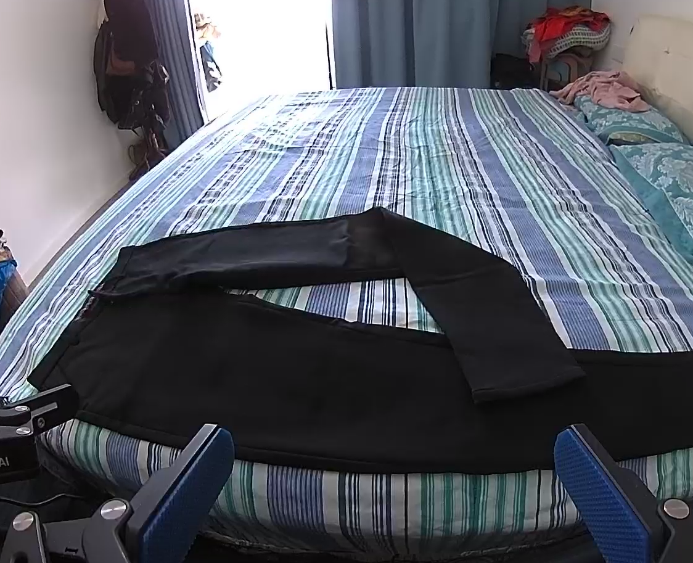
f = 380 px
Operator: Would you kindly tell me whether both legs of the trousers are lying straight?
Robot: No, one leg is stretched out while the other is bent over so that its end lies across the first.
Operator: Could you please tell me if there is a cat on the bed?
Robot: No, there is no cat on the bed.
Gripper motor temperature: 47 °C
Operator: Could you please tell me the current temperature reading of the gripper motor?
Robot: The gripper motor temperature is 47 °C.
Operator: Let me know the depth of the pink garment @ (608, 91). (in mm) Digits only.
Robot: 1091
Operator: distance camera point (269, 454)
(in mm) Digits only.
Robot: 321
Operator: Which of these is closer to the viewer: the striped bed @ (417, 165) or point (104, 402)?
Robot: point (104, 402)
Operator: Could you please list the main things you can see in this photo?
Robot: I can see black pants, a bed with a striped sheet, pillows, a pink cloth, blue curtains, hanging bags or clothes, and a gripper with blue pads.
